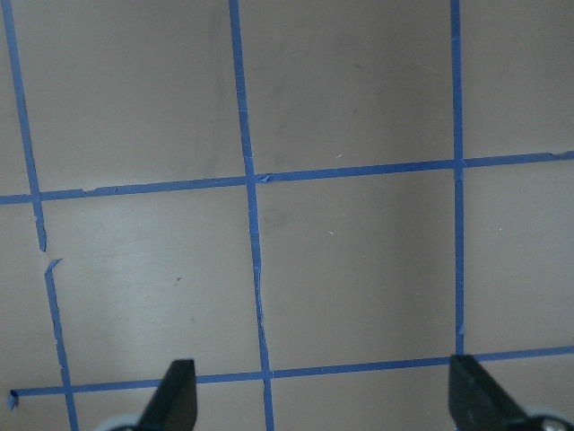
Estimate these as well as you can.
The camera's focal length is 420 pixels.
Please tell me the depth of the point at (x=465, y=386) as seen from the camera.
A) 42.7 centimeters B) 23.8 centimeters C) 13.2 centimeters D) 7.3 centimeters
C
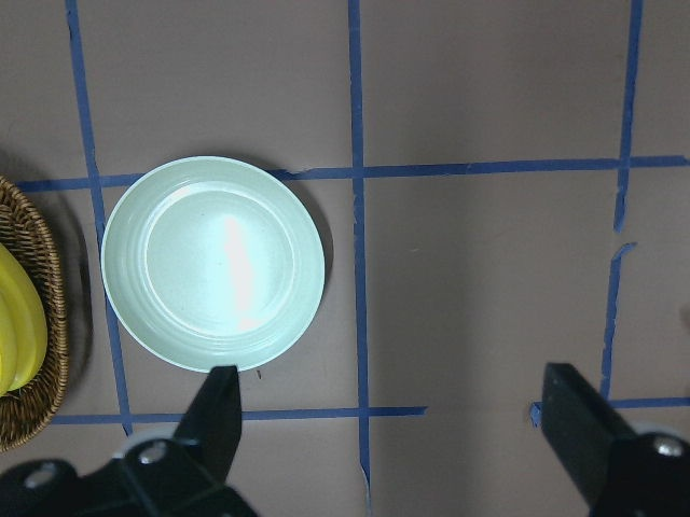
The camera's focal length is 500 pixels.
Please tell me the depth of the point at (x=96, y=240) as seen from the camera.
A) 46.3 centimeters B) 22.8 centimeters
A
